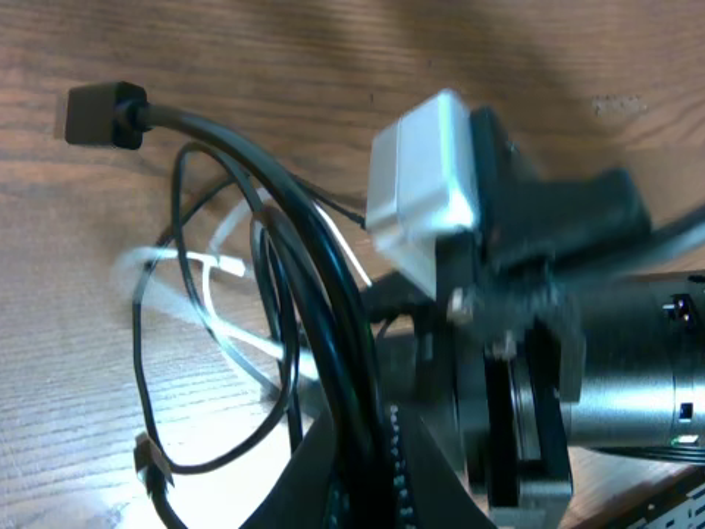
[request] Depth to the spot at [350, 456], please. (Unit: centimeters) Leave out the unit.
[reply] 7.7
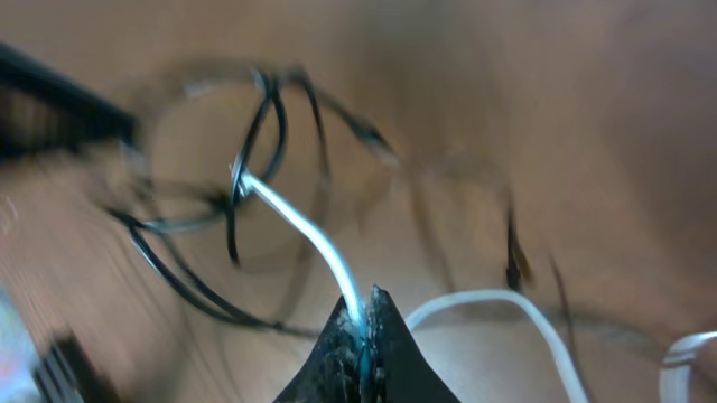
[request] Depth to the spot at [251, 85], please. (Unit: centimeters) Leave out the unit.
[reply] 51.8
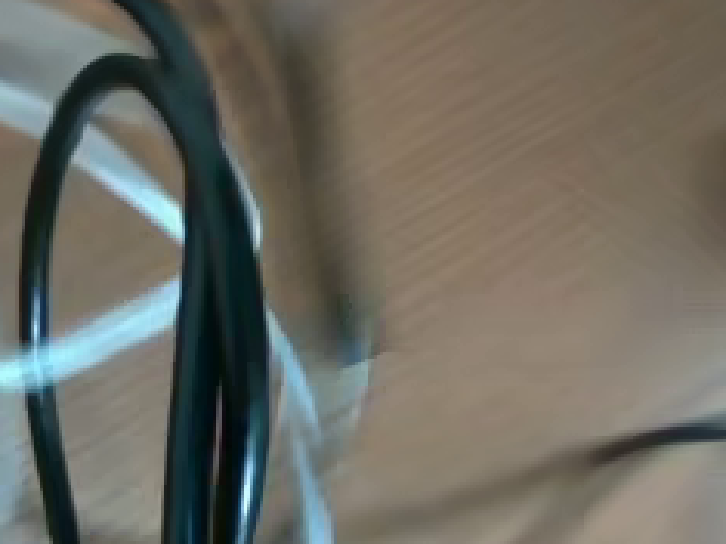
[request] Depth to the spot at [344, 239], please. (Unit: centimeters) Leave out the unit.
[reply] 27.3
